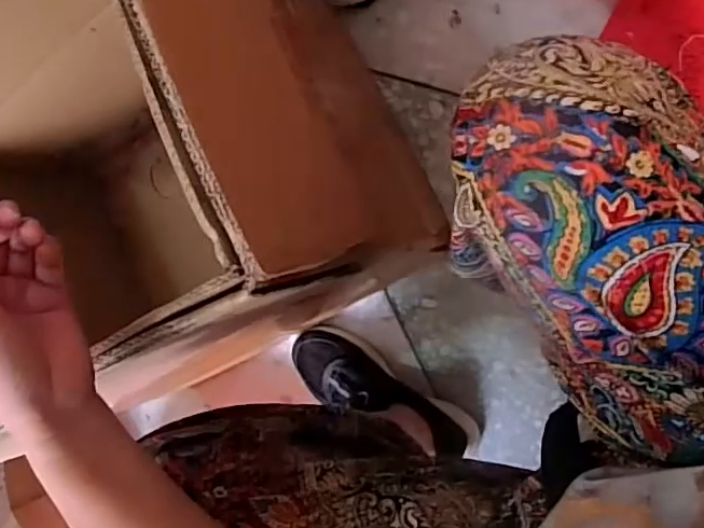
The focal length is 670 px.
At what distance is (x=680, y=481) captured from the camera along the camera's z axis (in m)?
0.28

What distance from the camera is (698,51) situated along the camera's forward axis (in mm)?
578

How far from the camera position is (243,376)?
0.82 m

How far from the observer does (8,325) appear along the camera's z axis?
0.30 metres

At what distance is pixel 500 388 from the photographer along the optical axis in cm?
70.7

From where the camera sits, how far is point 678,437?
0.946 feet

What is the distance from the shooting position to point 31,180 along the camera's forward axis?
0.93 meters

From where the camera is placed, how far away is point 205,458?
1.259ft
